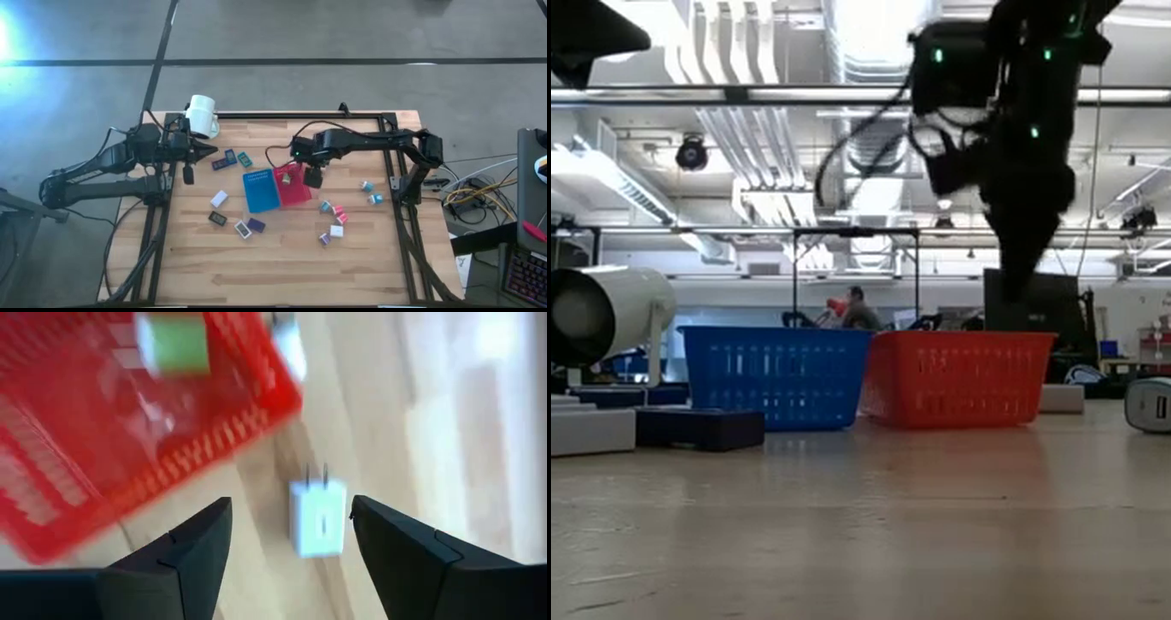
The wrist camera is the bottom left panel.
**Question:** How far do you reckon point x=55, y=429 is from the blurred white plug at x=317, y=518? (in mm) Reply in plain English.
**Answer:** The estimated distance from the blurred white plug at x=317, y=518 to point x=55, y=429 is 184mm.

**Question:** what depth is the blurred white plug at x=317, y=518 at
(in mm) Reply in plain English.
**Answer:** Looking through the camera, the blurred white plug at x=317, y=518 is about 199mm away.

**Question:** Which one is closer up, point x=293, y=599 or point x=55, y=429? Reply in plain English.
**Answer:** Of the two, point x=293, y=599 and point x=55, y=429, the one nearest the camera is point x=55, y=429.

**Question:** Depth of point x=56, y=336 from the viewer? (in mm) Reply in plain English.
**Answer:** Seen from the camera, point x=56, y=336 lies at a depth of 164mm.

**Question:** Quick one: depth of point x=387, y=403? (in mm) Reply in plain English.
**Answer:** The range from the camera to point x=387, y=403 is 218mm.

**Question:** Say whether point x=489, y=534 is located less than 100mm from the camera that shot this. True or false?
**Answer:** false

**Question:** the depth at point x=161, y=378? (in mm) Reply in plain English.
**Answer:** Point x=161, y=378 sits 185mm from the camera.

